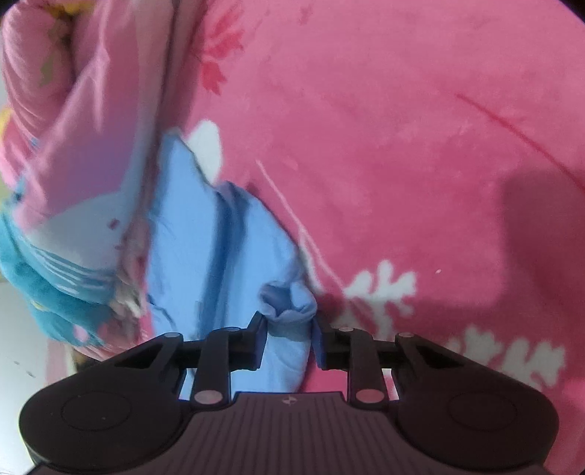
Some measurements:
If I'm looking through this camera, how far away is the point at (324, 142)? about 14 centimeters
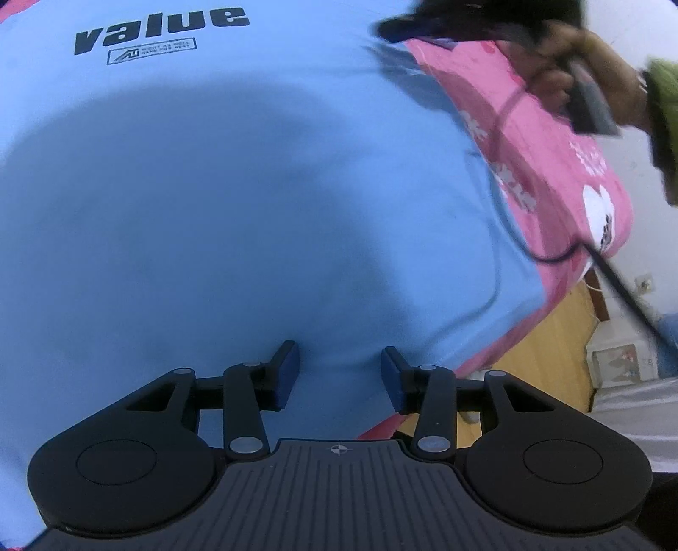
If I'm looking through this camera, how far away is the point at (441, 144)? about 23 centimeters
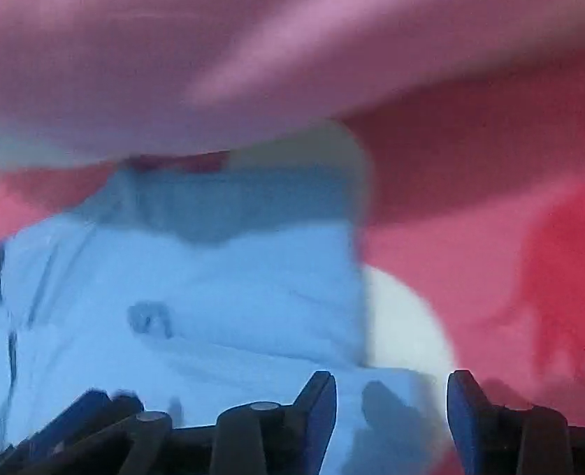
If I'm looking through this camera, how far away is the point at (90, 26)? about 14 centimeters
